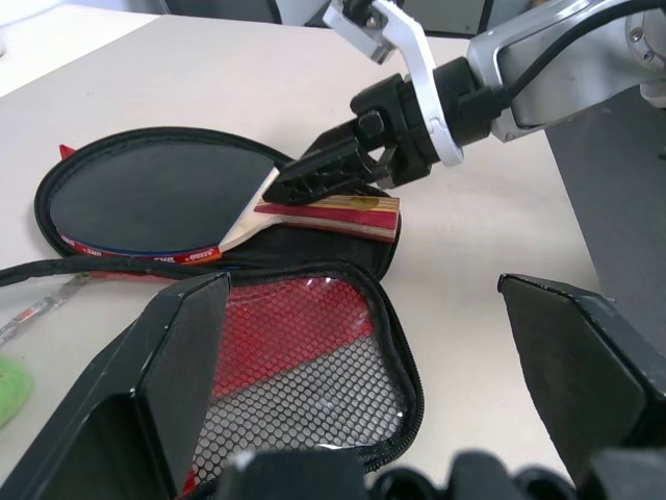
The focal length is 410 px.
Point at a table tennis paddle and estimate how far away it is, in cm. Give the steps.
Pixel: (179, 202)
Edge pixels: (51, 202), (399, 202)
Span in pixels = 399 - 51 = 348 px
Actual span ≈ 24.5 cm
Distance = focal length * actual span / span in pixels = 410 * 24.5 / 348 = 28.9 cm
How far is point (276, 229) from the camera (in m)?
0.284
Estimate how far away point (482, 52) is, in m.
0.207
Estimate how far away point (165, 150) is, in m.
0.348
